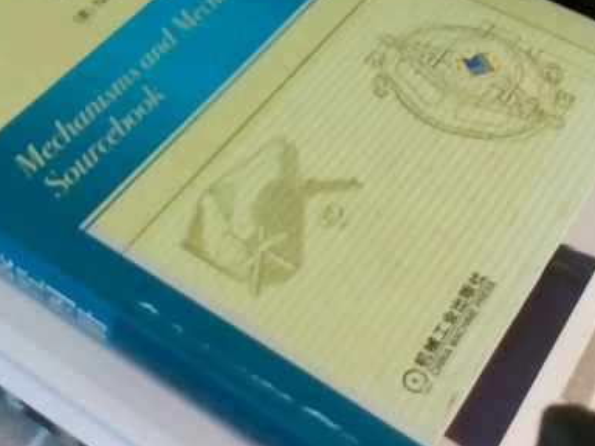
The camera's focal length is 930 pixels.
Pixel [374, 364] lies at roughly 9.7 inches from the camera.
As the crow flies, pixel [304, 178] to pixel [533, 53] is 3.9 inches.
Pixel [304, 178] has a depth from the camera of 11.0 inches.
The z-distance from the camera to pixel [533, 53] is 12.8 inches.
